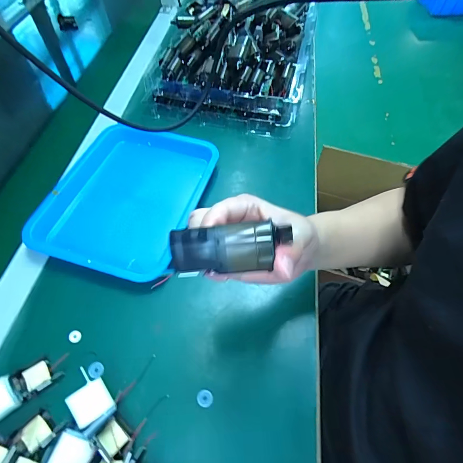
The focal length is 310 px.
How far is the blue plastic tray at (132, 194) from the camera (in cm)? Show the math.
Endpoints: (164, 133), (102, 273)
True size ≈ 24.7 cm
Size in pixels = √((164 − 102)² + (273 − 133)²) = 153 px
Distance = focal length × true size / size in pixels = 310 × 24.7 / 153 = 50.0 cm
